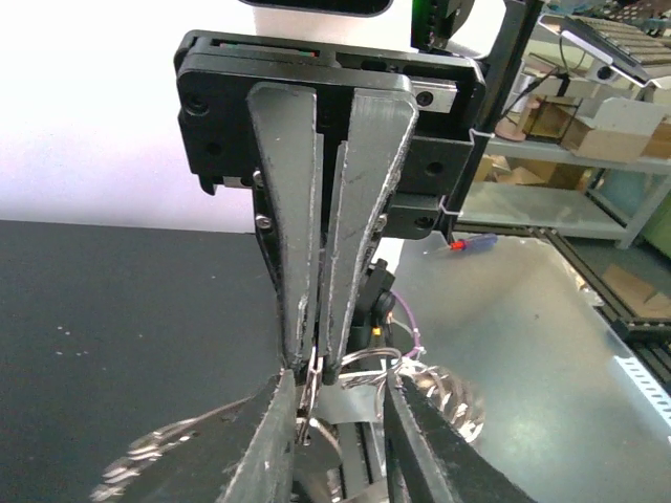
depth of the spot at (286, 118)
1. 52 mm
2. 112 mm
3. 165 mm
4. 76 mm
2.
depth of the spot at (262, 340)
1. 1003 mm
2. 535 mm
2.
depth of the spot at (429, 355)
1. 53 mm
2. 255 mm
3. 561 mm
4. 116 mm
3.
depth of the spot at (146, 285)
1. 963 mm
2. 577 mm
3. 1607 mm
2.
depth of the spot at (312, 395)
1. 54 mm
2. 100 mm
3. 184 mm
2.
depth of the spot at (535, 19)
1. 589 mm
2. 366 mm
1.
